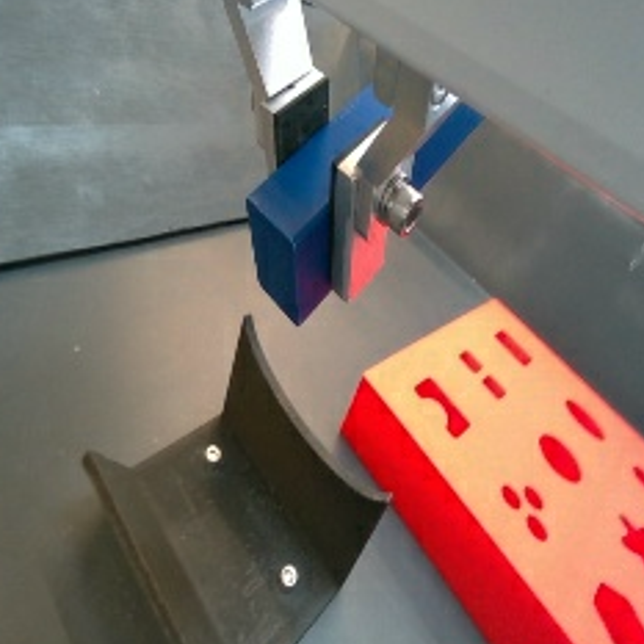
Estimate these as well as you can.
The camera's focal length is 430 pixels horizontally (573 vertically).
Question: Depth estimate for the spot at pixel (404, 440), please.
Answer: around 11.9 in

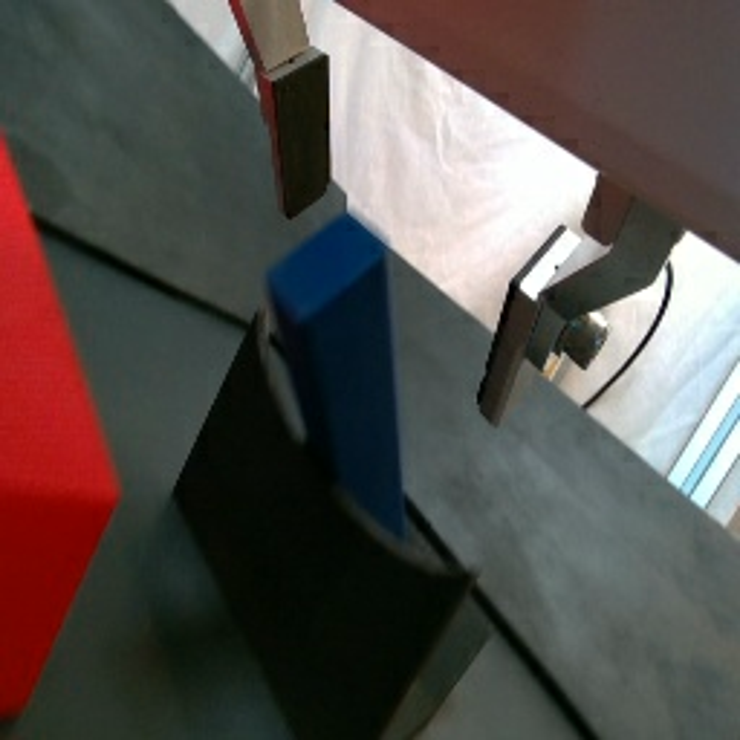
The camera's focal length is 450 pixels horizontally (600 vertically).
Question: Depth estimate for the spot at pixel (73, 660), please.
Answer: around 4.9 in

